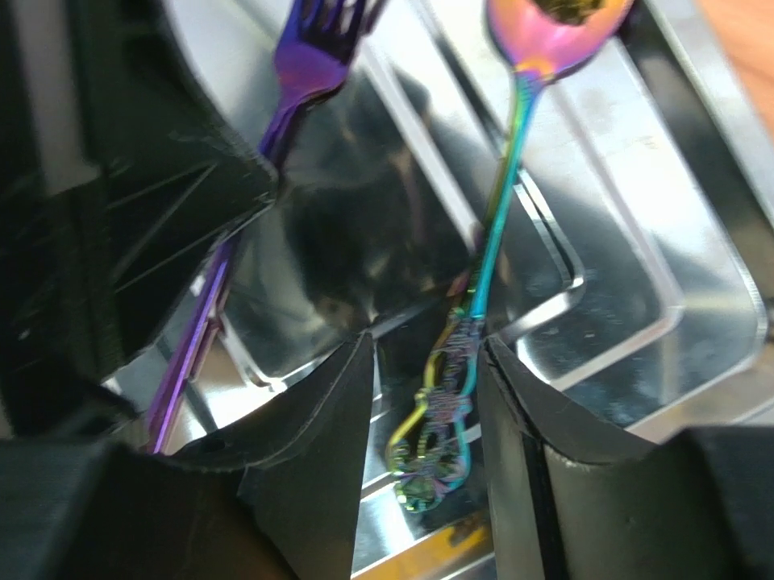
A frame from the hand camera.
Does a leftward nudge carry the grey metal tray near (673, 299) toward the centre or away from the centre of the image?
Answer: toward the centre
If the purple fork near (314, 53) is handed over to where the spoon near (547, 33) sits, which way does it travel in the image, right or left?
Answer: right
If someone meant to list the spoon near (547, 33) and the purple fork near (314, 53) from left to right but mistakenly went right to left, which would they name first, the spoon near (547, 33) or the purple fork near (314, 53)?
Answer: the spoon
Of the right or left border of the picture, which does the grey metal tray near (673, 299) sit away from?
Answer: left
